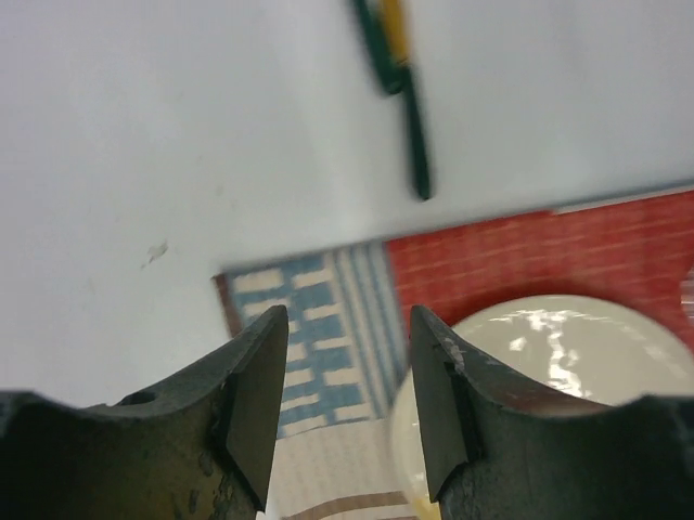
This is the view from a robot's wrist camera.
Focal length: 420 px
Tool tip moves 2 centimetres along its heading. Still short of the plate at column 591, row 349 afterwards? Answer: yes
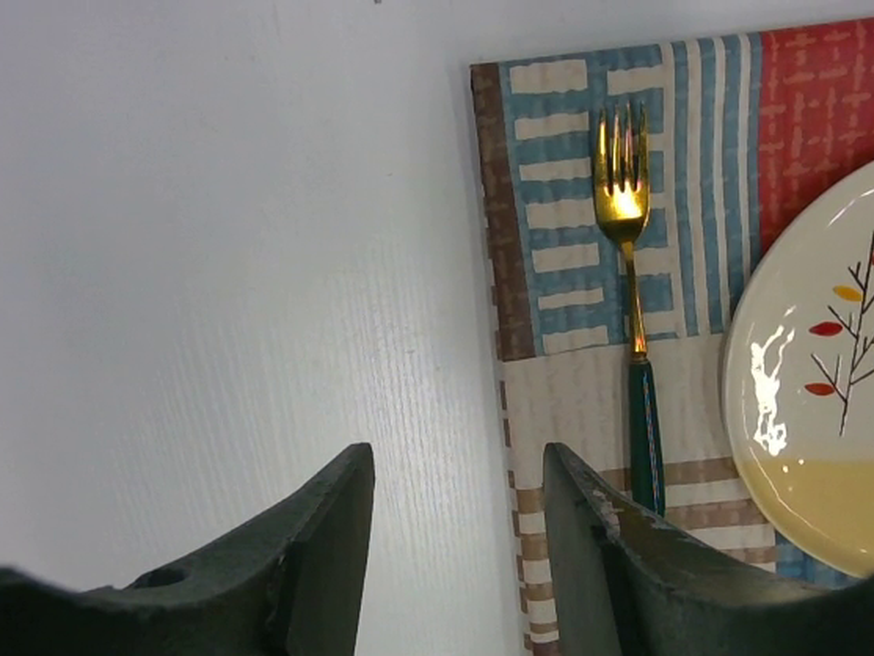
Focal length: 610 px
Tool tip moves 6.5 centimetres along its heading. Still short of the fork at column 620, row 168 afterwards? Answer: yes
